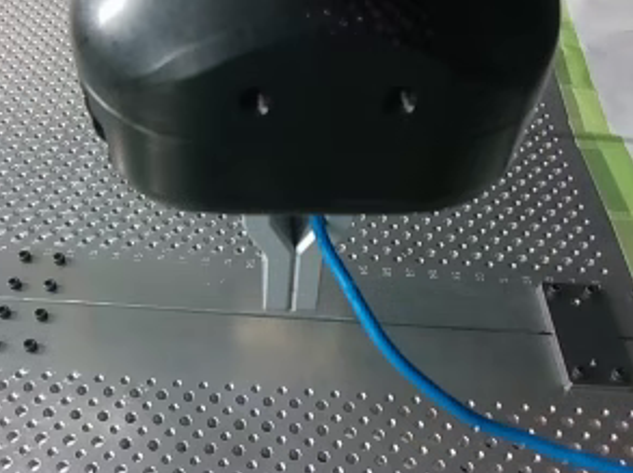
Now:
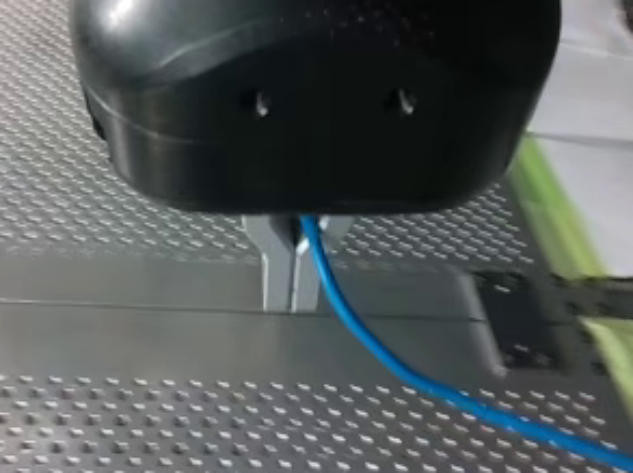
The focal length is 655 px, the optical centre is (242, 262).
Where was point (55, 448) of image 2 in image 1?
[122, 444]
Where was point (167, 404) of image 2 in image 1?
[227, 407]
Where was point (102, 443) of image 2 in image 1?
[166, 441]
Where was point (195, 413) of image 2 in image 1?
[253, 417]
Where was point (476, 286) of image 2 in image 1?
[546, 297]
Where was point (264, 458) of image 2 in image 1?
[319, 464]
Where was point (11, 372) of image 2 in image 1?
[87, 371]
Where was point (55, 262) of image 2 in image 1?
[128, 266]
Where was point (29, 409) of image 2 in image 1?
[100, 406]
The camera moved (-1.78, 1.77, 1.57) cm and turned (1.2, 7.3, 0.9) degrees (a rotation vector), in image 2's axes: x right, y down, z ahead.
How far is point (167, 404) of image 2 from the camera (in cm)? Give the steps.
Match in image 1: (227, 407)
Lens distortion: small
With the camera's turn undone = (227, 407) rotated by (-1.2, -7.3, -0.9) degrees = (145, 424)
Disparity in x = 145 - 167 = -22 px
Pixels from centre = 145 - 242 = -97 px
Depth = (focal length × move right - pixels from centre × move ahead) / disparity = (655 × (-1.78) - (-97) × 1.57) / (-22) = (-1165.9 - (-152.29)) / (-22) = -1013.61 / (-22) = 46.1 cm
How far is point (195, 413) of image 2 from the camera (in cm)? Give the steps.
Match in image 1: (253, 417)
Lens distortion: small
With the camera's turn undone = (253, 417) rotated by (-1.2, -7.3, -0.9) degrees = (172, 433)
Disparity in x = 172 - 195 = -23 px
Pixels from centre = 172 - 242 = -70 px
Depth = (focal length × move right - pixels from centre × move ahead) / disparity = (655 × (-1.78) - (-70) × 1.57) / (-23) = (-1165.9 - (-109.9)) / (-23) = -1056 / (-23) = 45.9 cm
